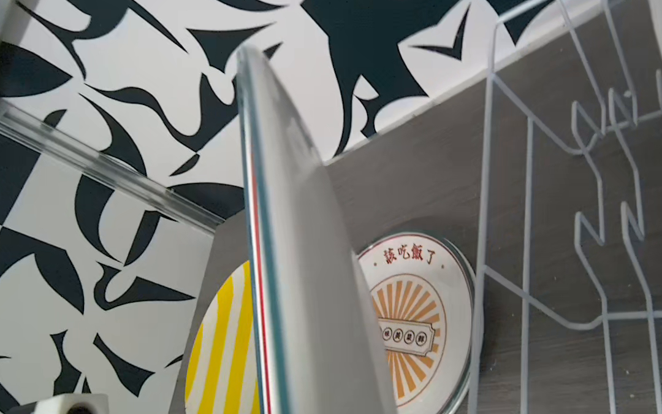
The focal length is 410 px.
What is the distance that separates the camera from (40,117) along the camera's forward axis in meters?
0.747

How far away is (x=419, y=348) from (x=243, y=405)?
0.285 meters

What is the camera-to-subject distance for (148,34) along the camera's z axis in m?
0.586

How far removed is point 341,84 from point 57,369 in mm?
586

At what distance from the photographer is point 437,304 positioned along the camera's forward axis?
0.378m

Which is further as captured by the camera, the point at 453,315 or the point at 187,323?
the point at 187,323

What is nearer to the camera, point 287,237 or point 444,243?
point 287,237

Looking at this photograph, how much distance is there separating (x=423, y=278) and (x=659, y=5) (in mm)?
287

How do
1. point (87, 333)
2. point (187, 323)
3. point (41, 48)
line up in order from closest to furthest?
point (41, 48) → point (87, 333) → point (187, 323)

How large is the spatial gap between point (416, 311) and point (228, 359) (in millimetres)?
337

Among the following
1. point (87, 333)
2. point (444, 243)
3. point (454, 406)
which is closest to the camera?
point (454, 406)

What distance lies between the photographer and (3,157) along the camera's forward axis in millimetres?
729

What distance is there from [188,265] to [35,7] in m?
0.451

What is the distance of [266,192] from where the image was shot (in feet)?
0.247

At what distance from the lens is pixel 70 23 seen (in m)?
0.592

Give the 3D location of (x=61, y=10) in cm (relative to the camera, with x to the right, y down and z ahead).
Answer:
(-32.0, -22.0, 57.8)

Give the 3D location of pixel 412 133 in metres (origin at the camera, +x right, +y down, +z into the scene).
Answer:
(0.111, -0.089, 0.543)

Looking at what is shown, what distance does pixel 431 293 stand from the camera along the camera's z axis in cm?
38.9

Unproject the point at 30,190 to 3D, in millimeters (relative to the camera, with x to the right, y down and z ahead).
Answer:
(-468, -19, 738)

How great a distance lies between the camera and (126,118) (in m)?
0.720

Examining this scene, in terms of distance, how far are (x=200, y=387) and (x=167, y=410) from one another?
0.176m

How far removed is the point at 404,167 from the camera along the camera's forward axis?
526 millimetres

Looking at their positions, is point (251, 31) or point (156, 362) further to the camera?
point (156, 362)
